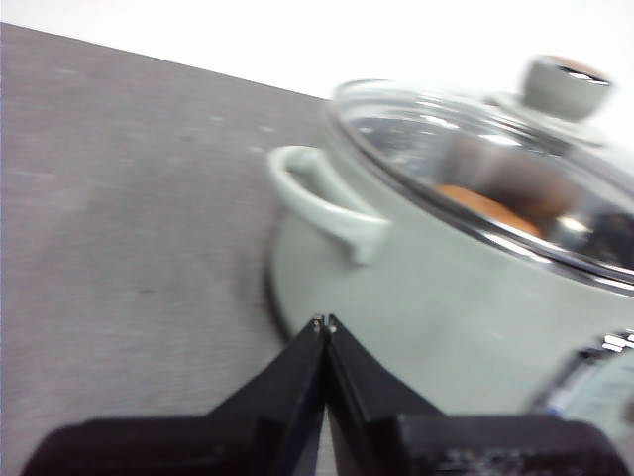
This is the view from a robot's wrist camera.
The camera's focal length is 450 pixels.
Point <65, 89> and point <168, 66>: how much farther off is the second one?
16.2 cm.

point <234, 165> vs point <568, 298>, which is further away
Point <234, 165>.

If you stretched a string from point <225, 29> straight to point <234, 165>, how long would it be?
32.7 cm.

Can you tell how far point <113, 139> is from the camera?
44.3 cm.

Guess how far point <225, 29> is from the lens.
68.4 cm.

I'd like the distance from the camera to point <526, 26>.
73.8 cm.

How far do you reckon point <65, 89> is from point <526, 26>?
68.5 cm.

